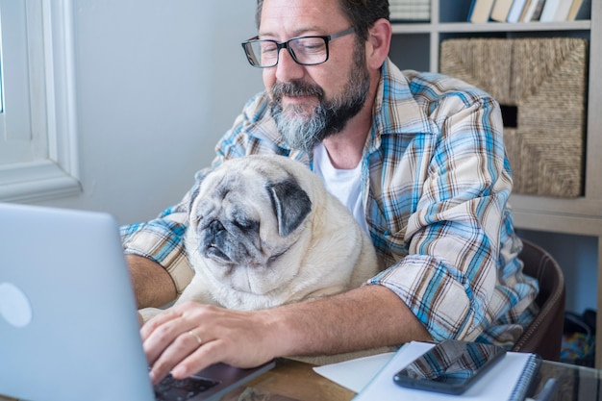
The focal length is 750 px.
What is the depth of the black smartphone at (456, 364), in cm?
87.3
